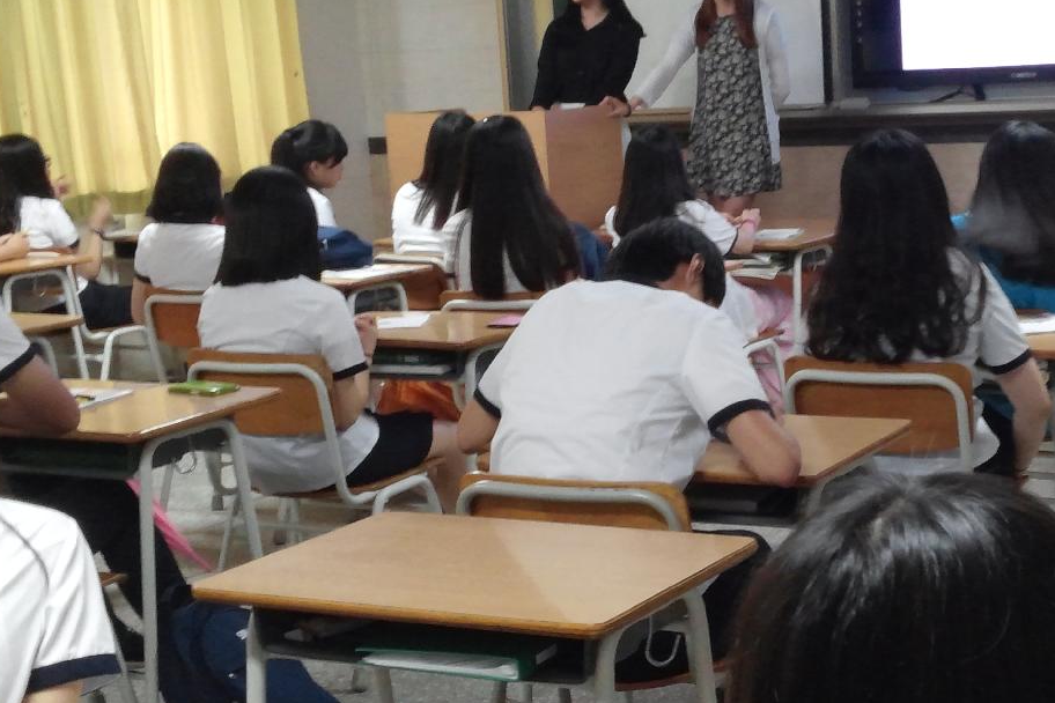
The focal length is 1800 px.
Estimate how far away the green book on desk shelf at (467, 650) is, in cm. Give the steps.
Edge pixels: (367, 636), (552, 656)
True size ≈ 23.8 cm
Size in the image = √((552 - 367)² + (656 - 636)²) = 186 px
Depth = focal length × true size / size in the image = 1800 × 23.8 / 186 = 230.3 cm
